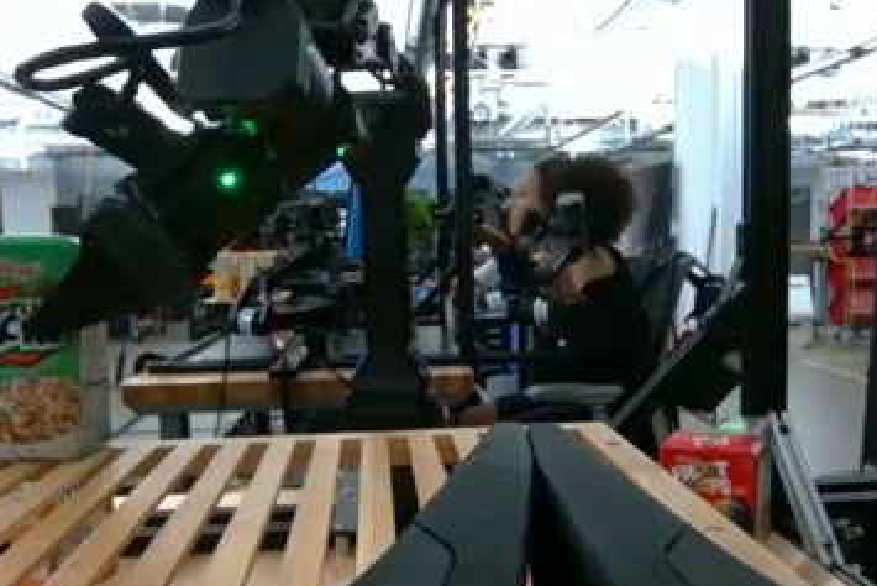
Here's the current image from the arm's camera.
Q1. Given the gripper's current pointing direction, how far ahead of the fingertips is the green box at x=28, y=382? Reply in plain English.
A1. Roughly 252 mm ahead of the tips.

Q2. side-to-side offset of the green box at x=28, y=382 from fingertips
Reply in plain English.
A2. Roughly 218 mm left for the green box at x=28, y=382.

